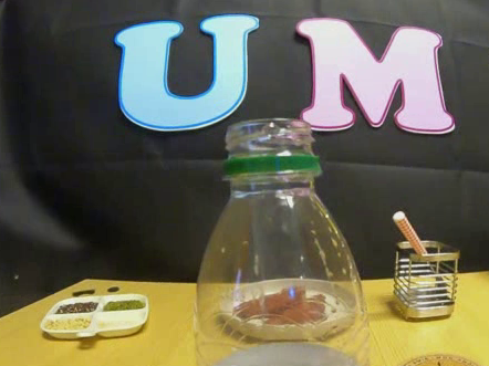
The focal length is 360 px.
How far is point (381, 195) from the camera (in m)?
0.726
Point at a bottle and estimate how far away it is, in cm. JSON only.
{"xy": [281, 312], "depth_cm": 10.1}
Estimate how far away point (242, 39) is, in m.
0.664
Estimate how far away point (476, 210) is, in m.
0.760
